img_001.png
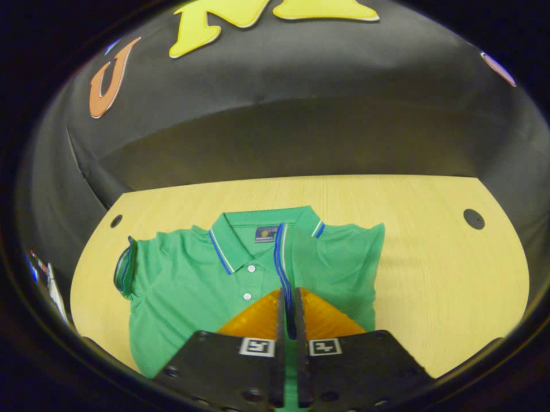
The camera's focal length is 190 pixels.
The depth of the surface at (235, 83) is 205 mm.
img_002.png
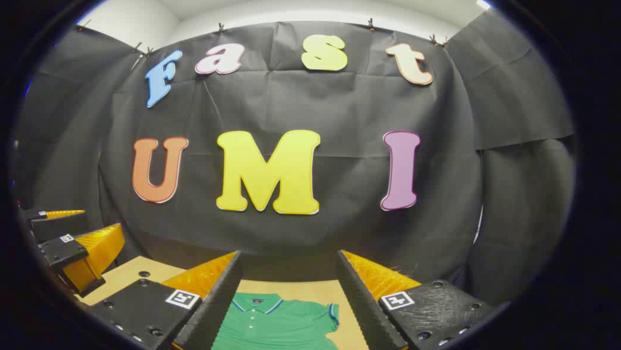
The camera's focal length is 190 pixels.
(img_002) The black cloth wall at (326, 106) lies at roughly 666 mm from the camera.
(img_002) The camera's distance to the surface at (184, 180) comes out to 577 mm.
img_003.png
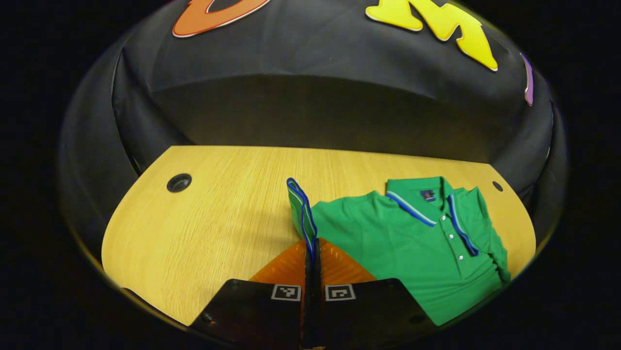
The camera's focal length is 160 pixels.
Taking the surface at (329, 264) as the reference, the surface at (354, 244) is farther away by 72 mm.
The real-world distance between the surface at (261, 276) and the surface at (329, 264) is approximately 46 mm.
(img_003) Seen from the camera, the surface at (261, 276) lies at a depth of 74 mm.
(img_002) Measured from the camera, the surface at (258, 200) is 596 mm away.
